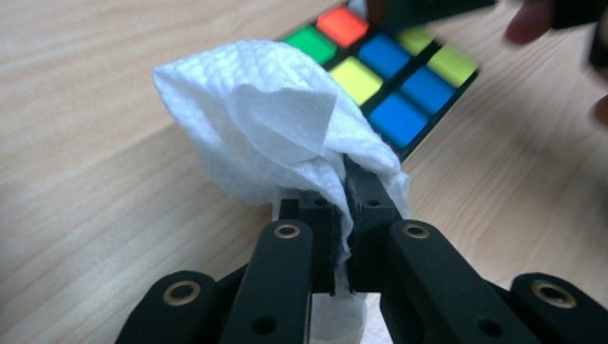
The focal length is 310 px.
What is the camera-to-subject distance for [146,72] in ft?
0.51

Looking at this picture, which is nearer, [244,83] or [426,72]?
[244,83]

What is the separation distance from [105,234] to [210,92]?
0.08 m

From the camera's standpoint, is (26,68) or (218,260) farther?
(26,68)

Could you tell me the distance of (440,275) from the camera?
0.183 feet

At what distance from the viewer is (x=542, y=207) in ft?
0.53

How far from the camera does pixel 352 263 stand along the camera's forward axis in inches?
3.07

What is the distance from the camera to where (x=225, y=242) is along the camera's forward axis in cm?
12.4

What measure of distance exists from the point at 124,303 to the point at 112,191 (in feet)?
0.14

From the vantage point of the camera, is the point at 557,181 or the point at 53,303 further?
the point at 557,181

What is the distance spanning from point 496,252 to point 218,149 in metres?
0.14

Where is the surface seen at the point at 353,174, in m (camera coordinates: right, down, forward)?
(0.014, 0.000, 0.087)

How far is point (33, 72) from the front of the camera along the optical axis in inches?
5.60

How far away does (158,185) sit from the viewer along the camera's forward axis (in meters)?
0.13

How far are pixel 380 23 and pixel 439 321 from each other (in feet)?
0.30

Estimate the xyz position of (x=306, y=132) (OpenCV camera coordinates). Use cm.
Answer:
(0.1, -1.0, 8.0)

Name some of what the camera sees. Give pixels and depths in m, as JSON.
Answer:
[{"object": "white wipe", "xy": [273, 122], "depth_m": 0.079}]

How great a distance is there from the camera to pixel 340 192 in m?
0.08
